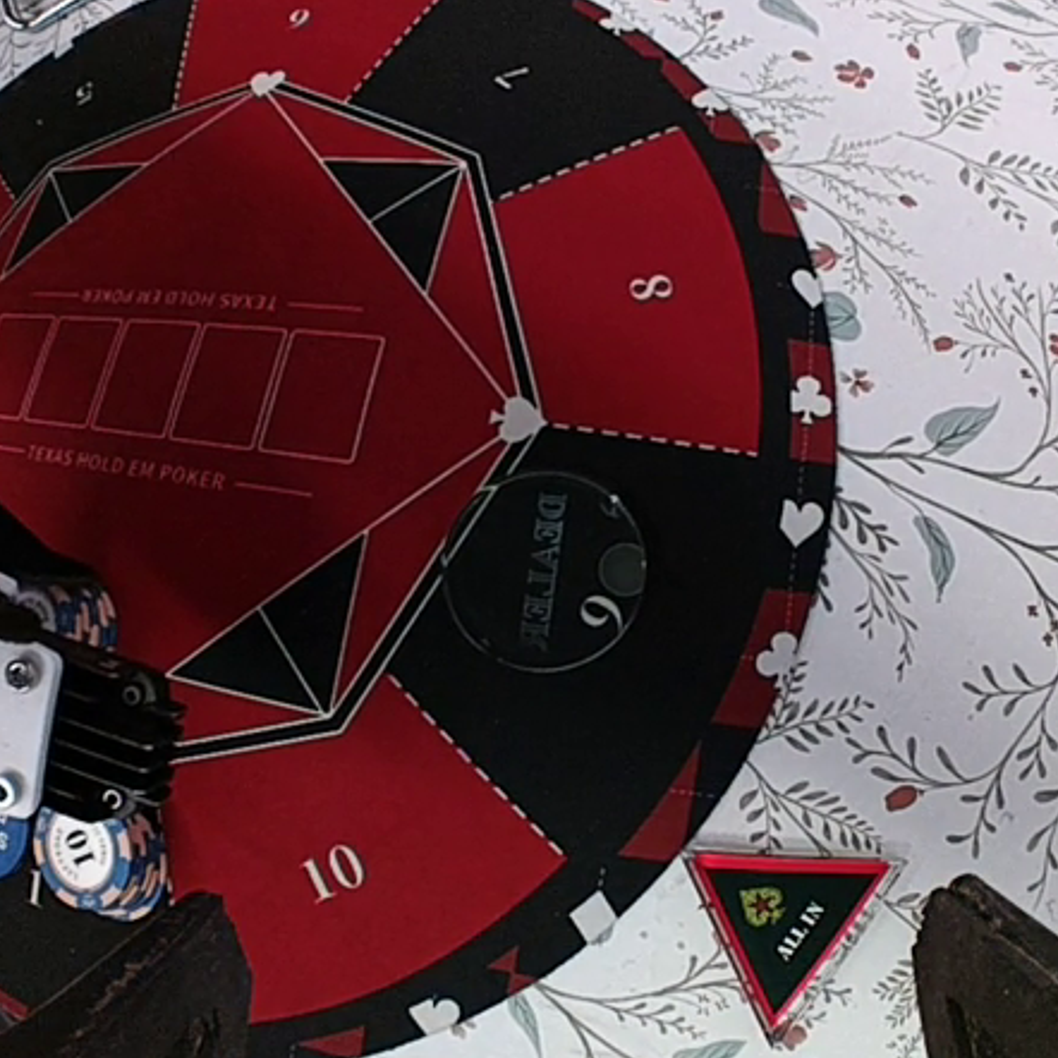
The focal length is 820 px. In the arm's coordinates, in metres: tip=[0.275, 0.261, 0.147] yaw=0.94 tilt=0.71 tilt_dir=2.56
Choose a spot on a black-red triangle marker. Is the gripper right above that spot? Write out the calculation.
Black-red triangle marker: at (783, 910)
Spot straight below the gripper: (600, 831)
Gap right in the image ≈ 0.052 m
Gap up in the image ≈ -0.027 m
Image right, in the arm's axes = (cos(yaw), sin(yaw)) = (cos(0.94), sin(0.94)) = (0.590, 0.808)
Image up, in the arm's axes = (-sin(yaw), cos(yaw)) = (-0.808, 0.590)
Move = gap right · image right + gap up · image up = 0.052 · (0.590, 0.808) + (-0.027) · (-0.808, 0.590) = (0.052, 0.026) m
Goal = tip + move = (0.275, 0.261) + (0.052, 0.026) = (0.327, 0.287) m
Distance to move = √(0.052² + 0.026²) = 0.058 m
Lined up (within 0.02 m)? 0.058 ≥ 0.02, so no
